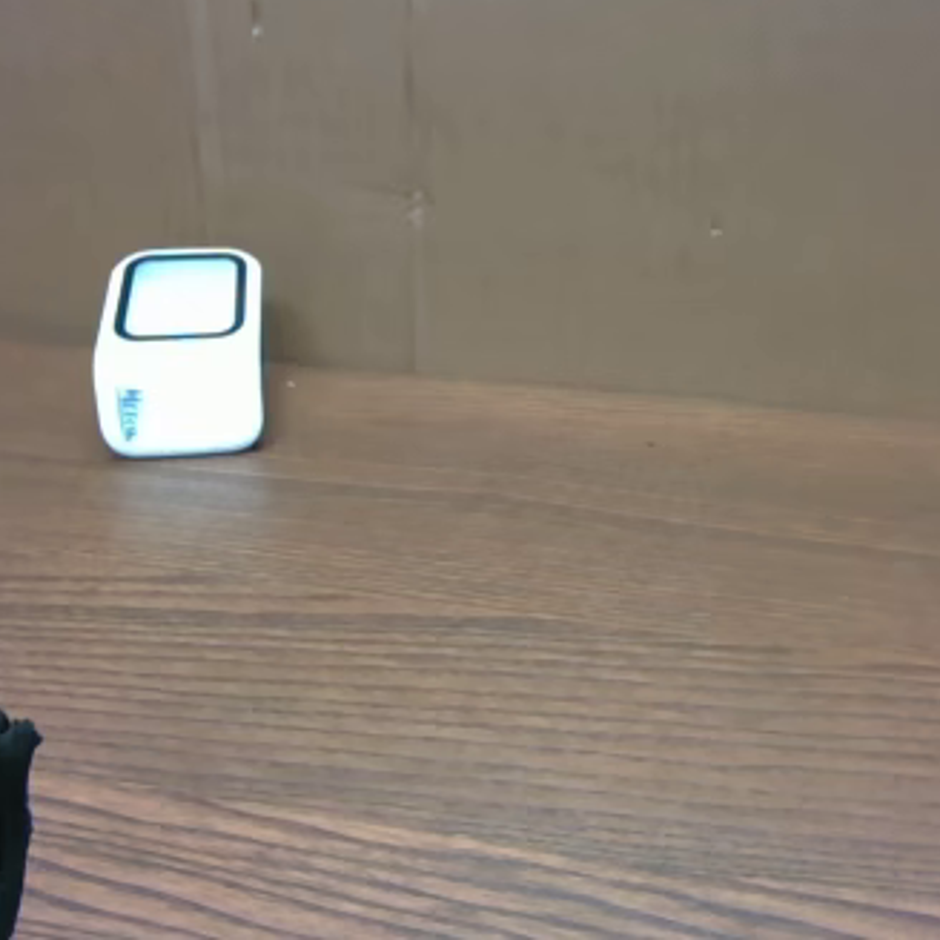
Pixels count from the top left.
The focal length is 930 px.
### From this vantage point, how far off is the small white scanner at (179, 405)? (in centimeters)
51.5 centimeters

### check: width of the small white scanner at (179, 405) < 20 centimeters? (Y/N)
Y

